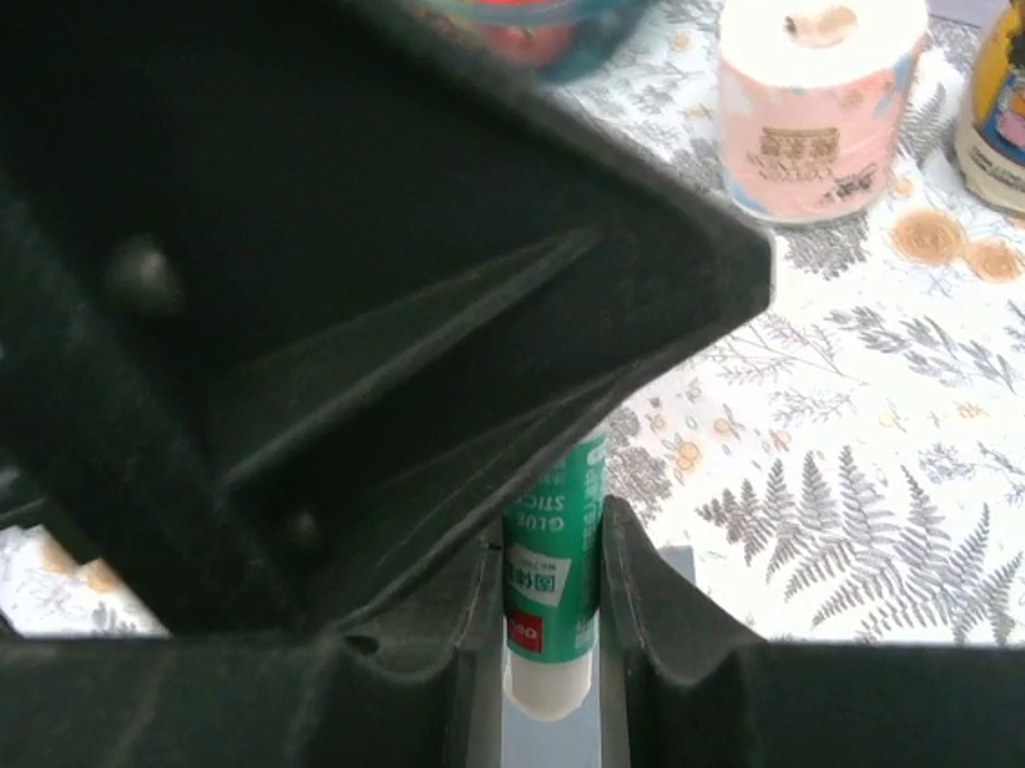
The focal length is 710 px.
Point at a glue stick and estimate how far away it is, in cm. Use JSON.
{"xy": [555, 522], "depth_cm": 11.8}
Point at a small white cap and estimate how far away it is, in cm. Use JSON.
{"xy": [547, 691], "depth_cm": 13.2}
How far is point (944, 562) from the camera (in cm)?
35.0
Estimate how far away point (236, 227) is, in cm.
7.2
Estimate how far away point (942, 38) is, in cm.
50.1
